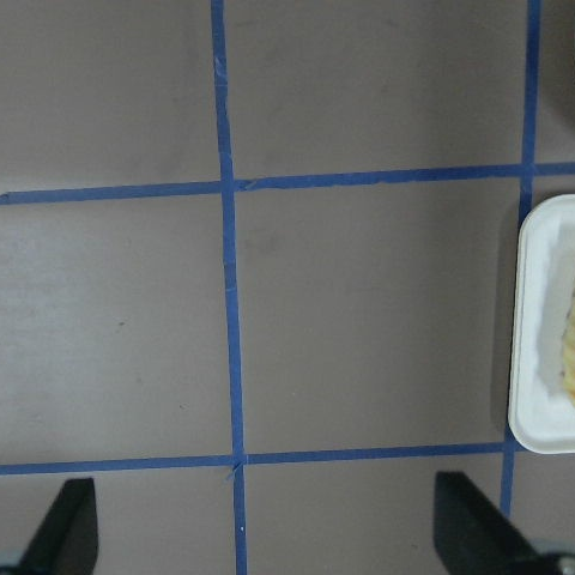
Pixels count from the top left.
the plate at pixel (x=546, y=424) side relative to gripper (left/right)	right
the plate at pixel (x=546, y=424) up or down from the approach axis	down
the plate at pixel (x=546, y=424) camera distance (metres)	0.48
